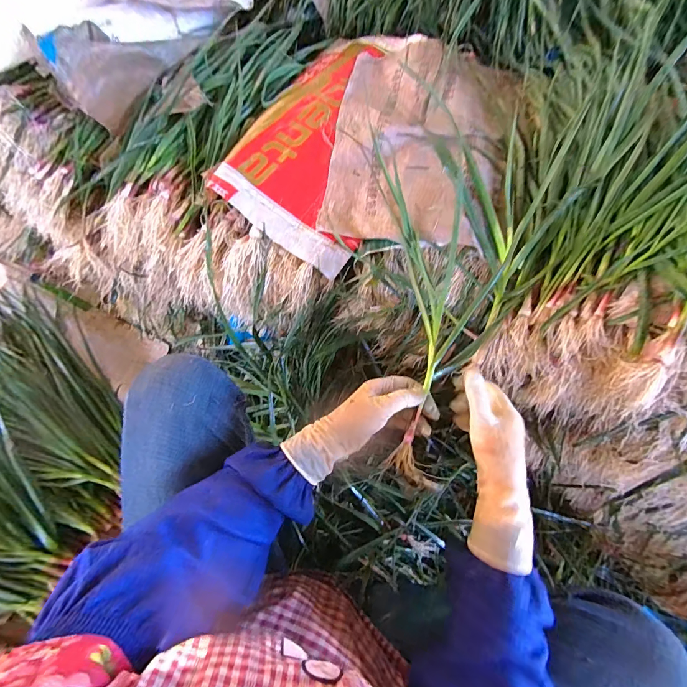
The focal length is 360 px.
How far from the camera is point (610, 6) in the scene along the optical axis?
2.101 feet

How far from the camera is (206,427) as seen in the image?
0.42m

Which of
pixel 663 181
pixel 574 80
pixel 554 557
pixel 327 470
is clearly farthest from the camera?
pixel 554 557

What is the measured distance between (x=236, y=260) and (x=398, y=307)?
0.28 m

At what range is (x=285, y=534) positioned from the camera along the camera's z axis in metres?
0.62

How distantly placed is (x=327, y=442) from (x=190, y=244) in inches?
16.87

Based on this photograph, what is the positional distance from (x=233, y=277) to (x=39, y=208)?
0.44 meters

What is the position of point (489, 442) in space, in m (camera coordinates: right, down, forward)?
(0.151, 0.102, 0.372)

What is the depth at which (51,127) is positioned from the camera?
26.99 inches

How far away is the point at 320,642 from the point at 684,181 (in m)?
0.69

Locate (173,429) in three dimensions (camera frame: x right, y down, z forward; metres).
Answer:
(-0.192, 0.097, 0.406)

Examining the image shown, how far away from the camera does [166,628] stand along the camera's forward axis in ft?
0.89

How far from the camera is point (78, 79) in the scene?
64.7 centimetres

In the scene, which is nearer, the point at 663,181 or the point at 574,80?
the point at 663,181

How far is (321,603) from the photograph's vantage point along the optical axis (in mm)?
409

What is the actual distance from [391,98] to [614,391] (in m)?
0.61

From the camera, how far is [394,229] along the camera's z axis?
0.55 metres

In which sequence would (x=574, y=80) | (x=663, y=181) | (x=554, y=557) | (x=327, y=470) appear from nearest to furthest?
1. (x=327, y=470)
2. (x=663, y=181)
3. (x=574, y=80)
4. (x=554, y=557)

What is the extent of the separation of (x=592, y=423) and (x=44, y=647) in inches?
25.56

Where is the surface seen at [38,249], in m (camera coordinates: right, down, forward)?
(-0.705, -0.216, 0.829)

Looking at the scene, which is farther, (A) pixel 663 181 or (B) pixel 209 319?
(B) pixel 209 319

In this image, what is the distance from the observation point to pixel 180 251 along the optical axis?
2.018ft
